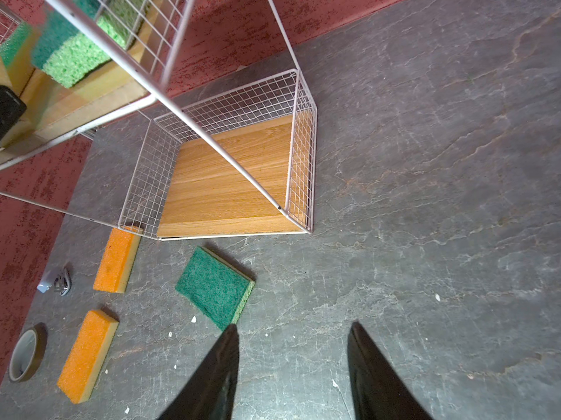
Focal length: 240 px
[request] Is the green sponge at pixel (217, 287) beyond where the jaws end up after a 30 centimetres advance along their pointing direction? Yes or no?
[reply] no
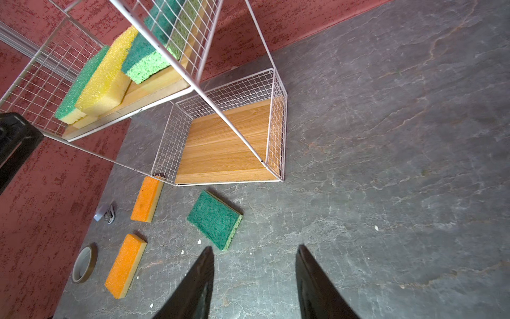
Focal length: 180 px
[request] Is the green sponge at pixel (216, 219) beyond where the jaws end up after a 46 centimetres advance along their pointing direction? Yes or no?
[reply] no
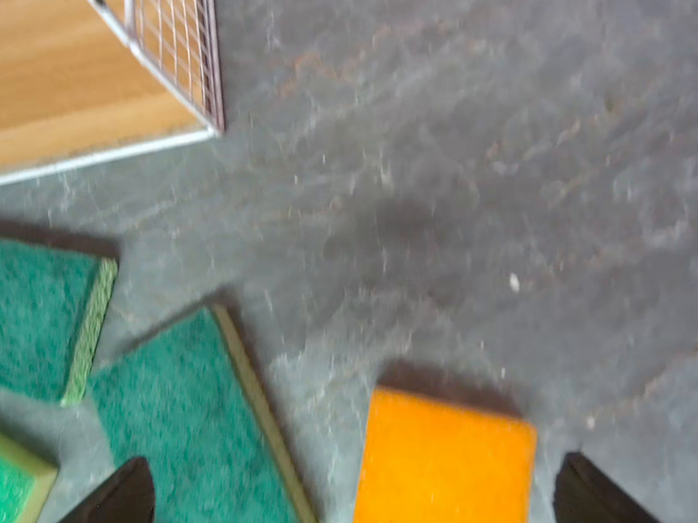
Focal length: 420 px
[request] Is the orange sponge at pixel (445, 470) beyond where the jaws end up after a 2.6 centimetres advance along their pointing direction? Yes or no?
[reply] yes
